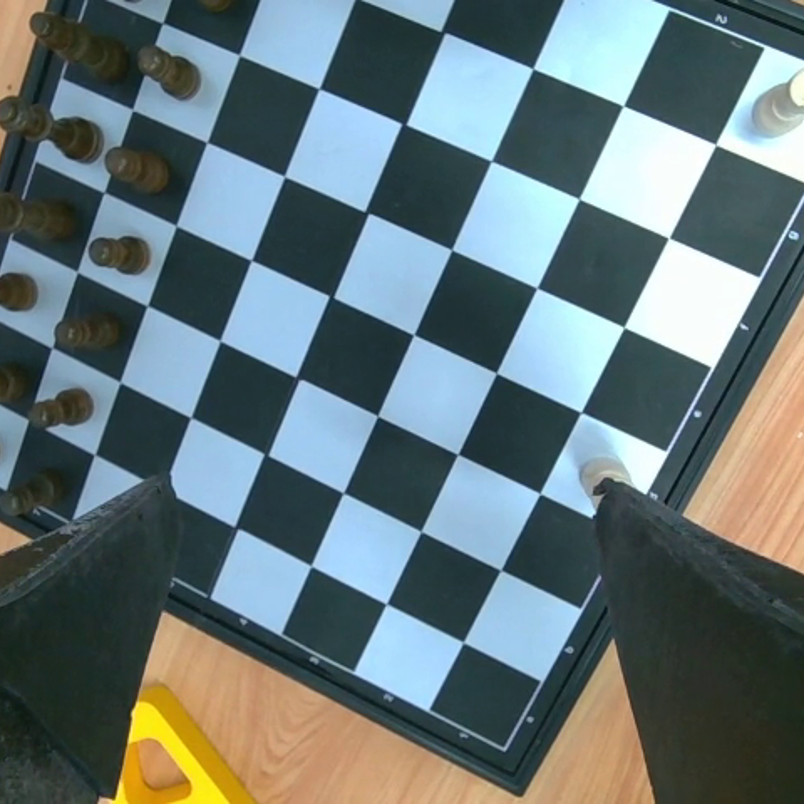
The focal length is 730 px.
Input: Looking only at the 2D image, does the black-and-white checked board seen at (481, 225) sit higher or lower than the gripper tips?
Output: higher
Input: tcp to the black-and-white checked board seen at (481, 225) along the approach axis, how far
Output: 15 centimetres
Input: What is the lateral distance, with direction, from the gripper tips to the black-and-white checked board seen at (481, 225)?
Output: 3 centimetres to the right
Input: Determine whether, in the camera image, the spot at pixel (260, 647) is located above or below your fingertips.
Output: below
